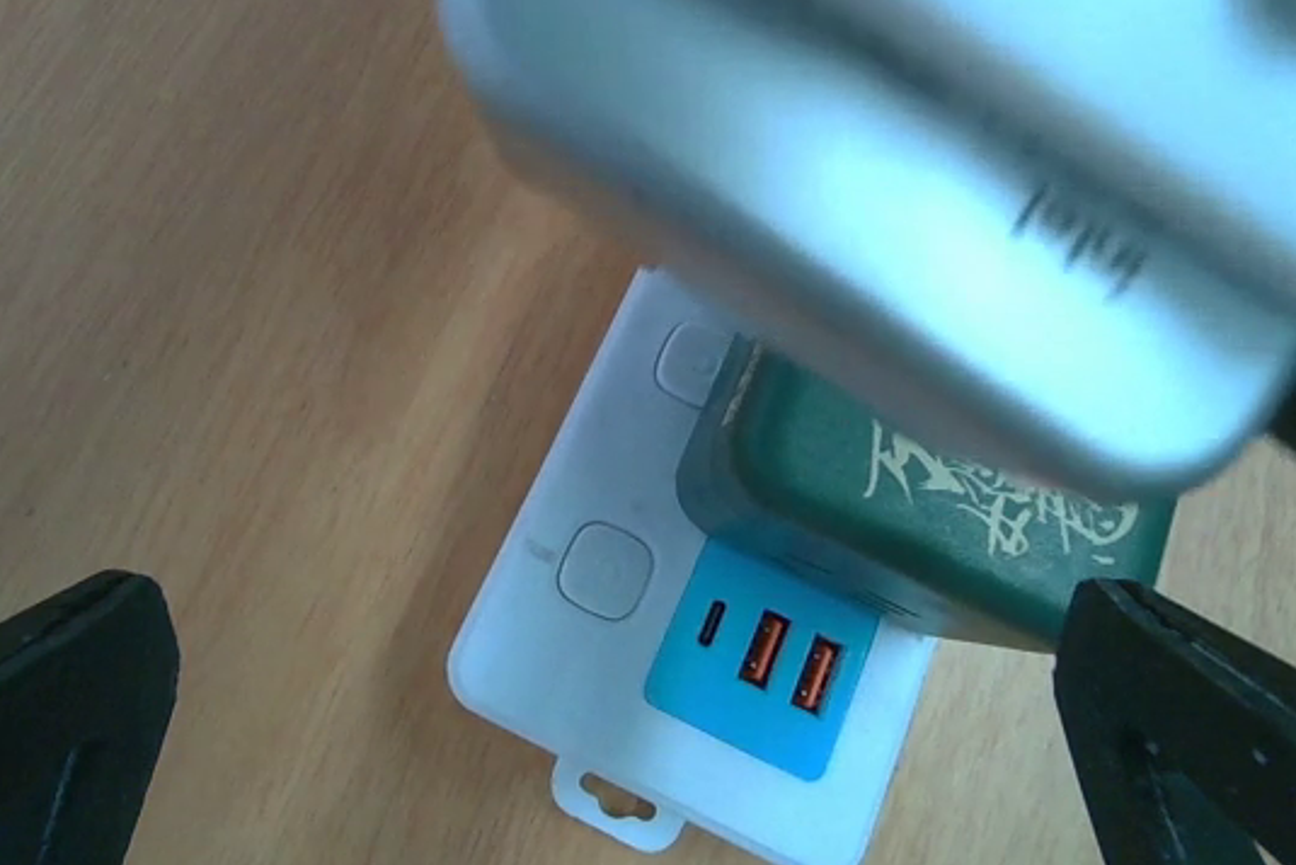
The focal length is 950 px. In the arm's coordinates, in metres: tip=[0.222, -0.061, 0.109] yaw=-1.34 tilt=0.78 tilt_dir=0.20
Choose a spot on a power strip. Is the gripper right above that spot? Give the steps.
Power strip: at (594, 623)
Going straight down, the gripper lands at: (602, 624)
Offset right in the image: about -0.002 m
Offset up in the image: about 0.000 m
Image right, in the arm's axes = (cos(yaw), sin(yaw)) = (cos(-1.34), sin(-1.34)) = (0.229, -0.973)
Image up, in the arm's axes = (-sin(yaw), cos(yaw)) = (0.973, 0.229)
Move = offset right * image right + offset up * image up = -0.002 * (0.229, -0.973) + 0.000 * (0.973, 0.229) = (0.000, 0.002) m
Goal = tip + move = (0.222, -0.061) + (0.000, 0.002) = (0.222, -0.059) m
Length of the move = sqrt(0.000^2 + 0.002^2) = 0.002 m
Lined up (within 0.02 m)? 0.002 < 0.02, so yes
